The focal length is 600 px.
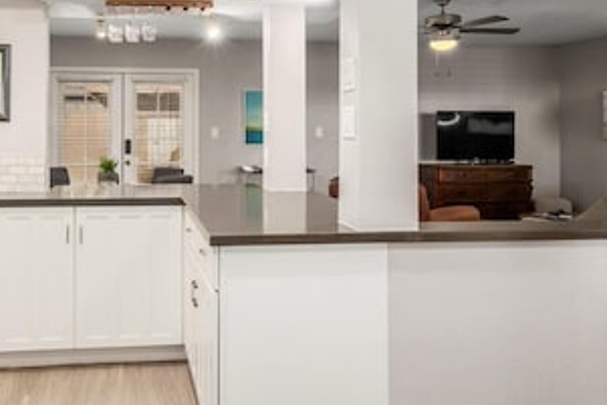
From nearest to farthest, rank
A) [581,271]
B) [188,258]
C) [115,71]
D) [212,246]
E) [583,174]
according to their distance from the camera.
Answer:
[212,246], [581,271], [188,258], [115,71], [583,174]

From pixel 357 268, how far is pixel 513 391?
0.80m

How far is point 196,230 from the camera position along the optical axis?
281 centimetres

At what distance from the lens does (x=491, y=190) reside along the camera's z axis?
8.11 metres

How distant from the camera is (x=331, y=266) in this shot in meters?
2.34

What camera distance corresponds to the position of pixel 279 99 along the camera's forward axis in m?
3.88

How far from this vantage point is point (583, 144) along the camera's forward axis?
826 centimetres

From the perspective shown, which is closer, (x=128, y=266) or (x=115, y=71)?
(x=128, y=266)

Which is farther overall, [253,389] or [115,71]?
[115,71]

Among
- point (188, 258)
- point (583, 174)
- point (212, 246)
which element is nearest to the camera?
point (212, 246)

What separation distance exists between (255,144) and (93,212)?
405cm

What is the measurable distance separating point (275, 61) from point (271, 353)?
2.12 m

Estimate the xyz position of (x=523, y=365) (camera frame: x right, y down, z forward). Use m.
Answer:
(0.82, 0.61, 2.62)

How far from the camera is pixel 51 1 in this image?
3.50m

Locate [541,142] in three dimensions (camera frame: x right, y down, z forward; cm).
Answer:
(308, -86, 864)

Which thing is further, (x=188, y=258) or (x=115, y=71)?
(x=115, y=71)

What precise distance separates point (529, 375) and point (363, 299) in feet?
2.44

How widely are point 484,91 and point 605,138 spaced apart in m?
1.45

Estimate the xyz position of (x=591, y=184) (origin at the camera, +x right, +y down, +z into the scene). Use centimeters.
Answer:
(347, -28, 819)

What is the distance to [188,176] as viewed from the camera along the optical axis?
21.1 feet

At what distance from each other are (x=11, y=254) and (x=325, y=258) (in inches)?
73.8

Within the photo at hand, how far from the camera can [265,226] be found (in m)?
2.42

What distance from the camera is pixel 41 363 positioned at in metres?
3.32
